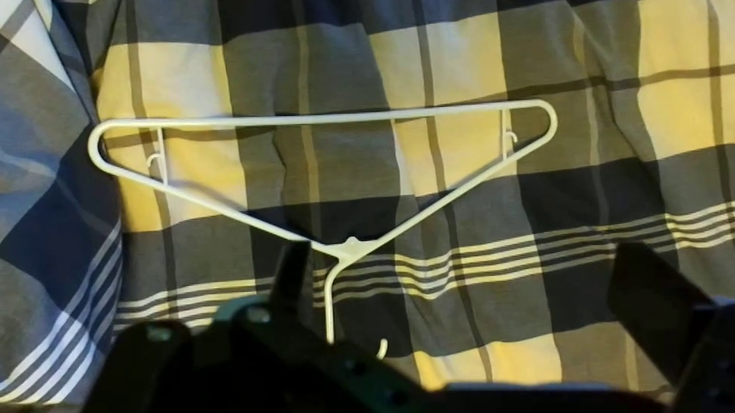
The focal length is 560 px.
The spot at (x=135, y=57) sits 446 mm from the camera.
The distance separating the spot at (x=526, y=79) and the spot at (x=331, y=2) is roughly 194 mm.
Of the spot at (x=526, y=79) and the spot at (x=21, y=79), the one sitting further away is the spot at (x=526, y=79).
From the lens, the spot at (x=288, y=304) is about 125 mm away.
